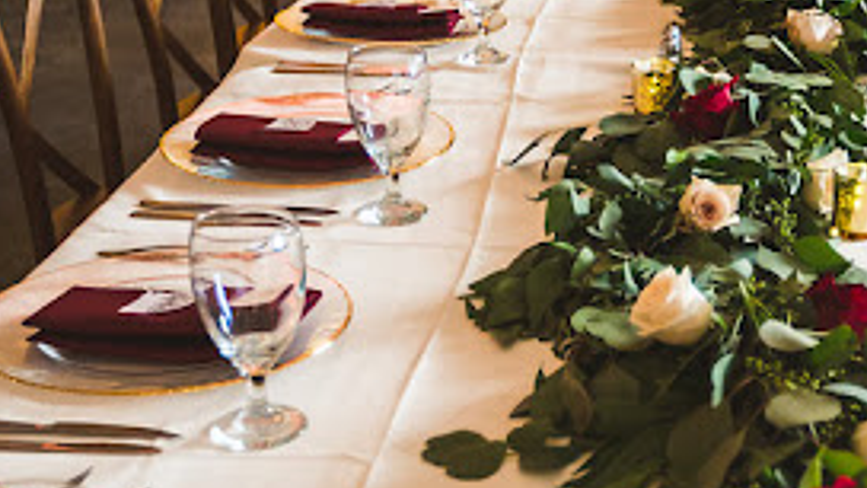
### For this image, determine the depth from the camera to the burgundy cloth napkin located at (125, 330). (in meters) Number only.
1.59

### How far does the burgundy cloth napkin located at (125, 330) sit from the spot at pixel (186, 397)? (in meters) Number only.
0.07

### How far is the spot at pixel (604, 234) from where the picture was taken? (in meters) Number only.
1.67

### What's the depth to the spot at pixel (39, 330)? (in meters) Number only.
1.60

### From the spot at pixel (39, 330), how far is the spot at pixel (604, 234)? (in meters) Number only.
0.42

